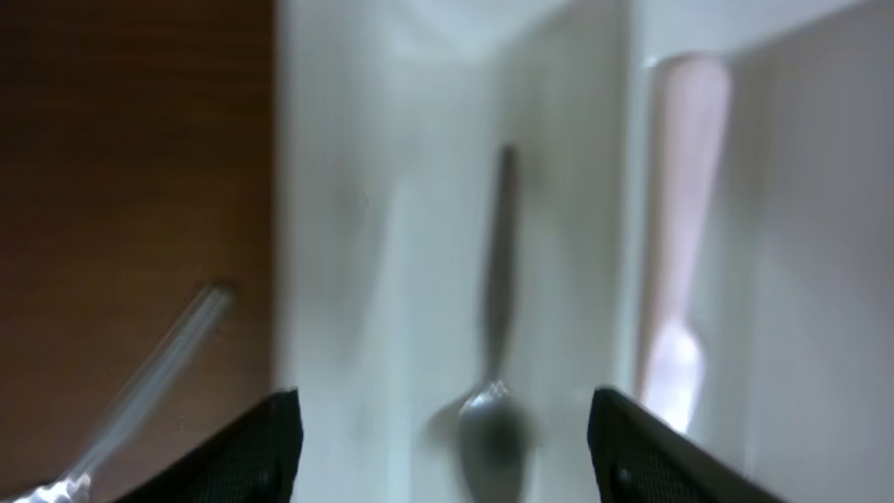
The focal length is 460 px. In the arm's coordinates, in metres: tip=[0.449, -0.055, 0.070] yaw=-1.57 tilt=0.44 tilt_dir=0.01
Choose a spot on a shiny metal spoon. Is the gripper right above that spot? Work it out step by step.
Shiny metal spoon: pixel (492, 425)
Spot straight below the gripper: (446, 335)
Offset right in the picture ≈ 0.019 m
Offset up in the picture ≈ -0.035 m
Picture right, in the arm's axes = (cos(yaw), sin(yaw)) = (cos(-1.57), sin(-1.57)) = (0.001, -1.000)
Picture up, in the arm's axes = (-sin(yaw), cos(yaw)) = (1.000, 0.001)
Move = offset right × picture right + offset up × picture up = 0.019 × (0.001, -1.000) + (-0.035) × (1.000, 0.001) = (-0.035, -0.019) m
New position = tip + move = (0.449, -0.055) + (-0.035, -0.019) = (0.414, -0.074) m
Length of the move = √((-0.035)² + (-0.019)²) = 0.040 m
Lined up (within 0.02 m)? 0.040 ≥ 0.02, so no
